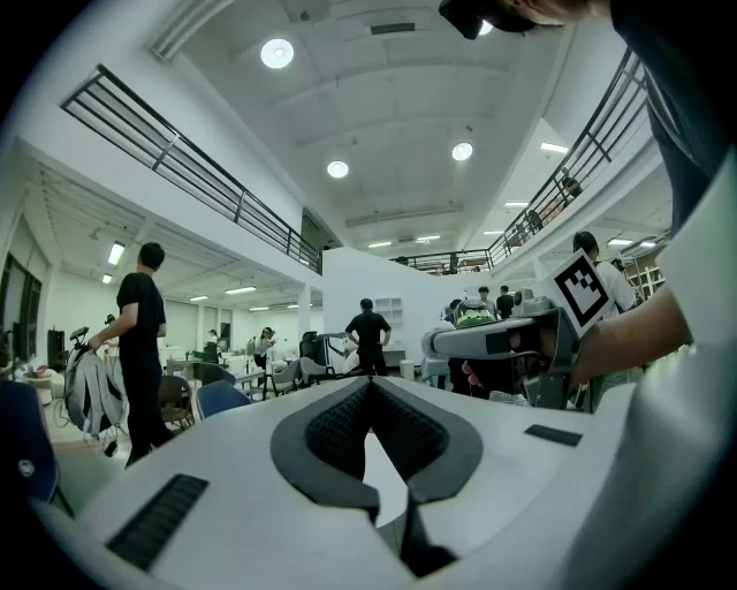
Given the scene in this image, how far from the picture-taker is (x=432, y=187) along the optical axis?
603.1 cm

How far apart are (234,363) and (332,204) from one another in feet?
24.419

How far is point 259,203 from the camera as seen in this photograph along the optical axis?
3.317 m

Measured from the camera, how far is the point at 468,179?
537.0 centimetres

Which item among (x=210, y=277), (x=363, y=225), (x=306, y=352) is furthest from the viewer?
(x=363, y=225)

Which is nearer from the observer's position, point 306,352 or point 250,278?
point 306,352

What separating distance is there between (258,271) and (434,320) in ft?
17.304

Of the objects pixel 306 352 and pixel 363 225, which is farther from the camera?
pixel 363 225

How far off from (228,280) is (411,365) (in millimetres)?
5782

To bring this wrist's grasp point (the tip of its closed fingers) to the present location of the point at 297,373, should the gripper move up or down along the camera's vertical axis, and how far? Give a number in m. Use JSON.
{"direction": "down", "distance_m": 1.125}

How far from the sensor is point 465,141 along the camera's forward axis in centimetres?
392.8

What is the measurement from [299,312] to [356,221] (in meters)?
5.461

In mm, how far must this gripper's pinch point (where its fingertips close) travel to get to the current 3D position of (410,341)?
5200

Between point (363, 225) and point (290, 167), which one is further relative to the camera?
point (363, 225)

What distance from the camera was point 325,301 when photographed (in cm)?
562.6

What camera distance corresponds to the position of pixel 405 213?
7707 mm

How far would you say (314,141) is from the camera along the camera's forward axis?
387.6 cm

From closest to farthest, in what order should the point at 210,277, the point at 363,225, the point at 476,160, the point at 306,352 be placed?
the point at 306,352, the point at 210,277, the point at 476,160, the point at 363,225

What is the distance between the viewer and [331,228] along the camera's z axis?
7085 millimetres

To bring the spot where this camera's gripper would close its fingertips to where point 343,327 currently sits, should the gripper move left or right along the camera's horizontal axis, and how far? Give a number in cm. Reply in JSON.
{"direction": "left", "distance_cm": 88.5}

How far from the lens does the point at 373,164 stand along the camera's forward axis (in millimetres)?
4979

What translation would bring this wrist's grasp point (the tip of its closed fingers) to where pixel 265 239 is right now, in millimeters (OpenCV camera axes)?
(-2544, -1325, 3561)

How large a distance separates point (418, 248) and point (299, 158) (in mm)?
7870

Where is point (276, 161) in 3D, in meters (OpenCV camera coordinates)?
(-2.539, -3.497, 3.664)

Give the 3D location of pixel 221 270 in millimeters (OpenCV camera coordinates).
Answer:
(-3759, -555, 3542)

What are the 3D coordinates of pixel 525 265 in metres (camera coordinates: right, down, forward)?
(5.005, -0.873, 4.545)

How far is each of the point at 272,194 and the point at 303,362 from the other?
4.372 meters
